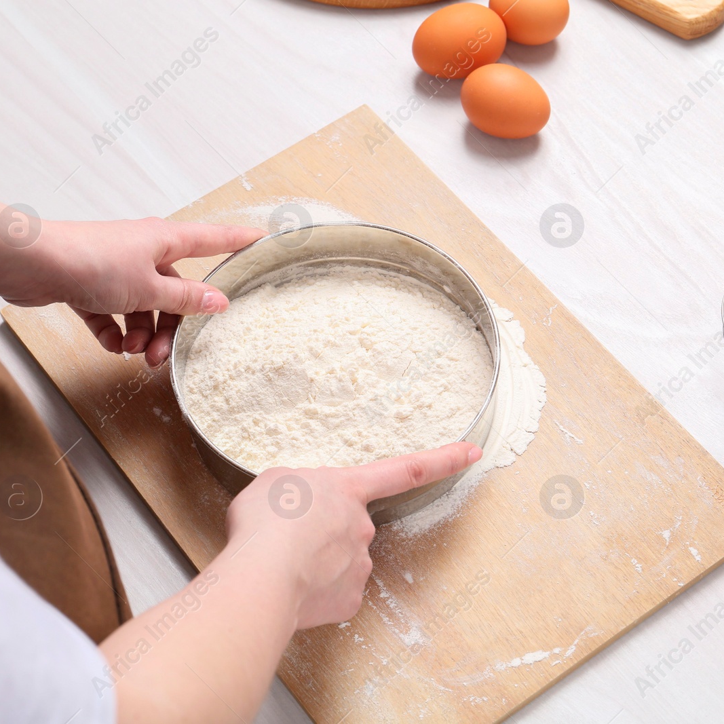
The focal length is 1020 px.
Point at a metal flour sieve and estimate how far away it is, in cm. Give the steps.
Position in the image: (340, 251)
Opposite edges: (174, 336), (493, 319)
Span in pixels = √((493 - 174)² + (336 - 319)²) = 319 px
Actual span ≈ 18.1 cm
Distance = focal length · actual span / span in pixels = 1020 · 18.1 / 319 = 57.9 cm
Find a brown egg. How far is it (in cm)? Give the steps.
Position in the image: (505, 101)
Opposite edges: (463, 85), (547, 117)
Span in pixels = √((547 - 463)² + (117 - 85)²) = 90 px
Actual span ≈ 5.9 cm
Distance = focal length · actual span / span in pixels = 1020 · 5.9 / 90 = 66.9 cm
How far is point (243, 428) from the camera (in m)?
0.539
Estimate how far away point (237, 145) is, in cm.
70.1
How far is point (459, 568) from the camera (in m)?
0.545
